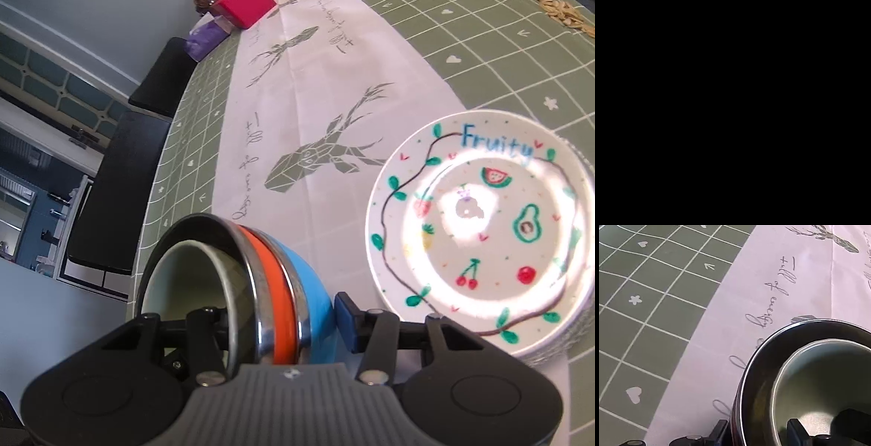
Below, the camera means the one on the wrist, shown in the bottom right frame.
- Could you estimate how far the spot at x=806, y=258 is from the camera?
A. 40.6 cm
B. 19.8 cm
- A
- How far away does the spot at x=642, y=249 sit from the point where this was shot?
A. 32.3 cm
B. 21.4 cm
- A
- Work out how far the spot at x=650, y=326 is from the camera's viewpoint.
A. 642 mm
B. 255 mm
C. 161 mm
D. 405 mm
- B
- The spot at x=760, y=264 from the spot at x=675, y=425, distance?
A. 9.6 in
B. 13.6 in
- A
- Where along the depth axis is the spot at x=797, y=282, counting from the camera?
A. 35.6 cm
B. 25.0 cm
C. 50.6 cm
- A
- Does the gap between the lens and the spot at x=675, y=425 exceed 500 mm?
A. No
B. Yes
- A
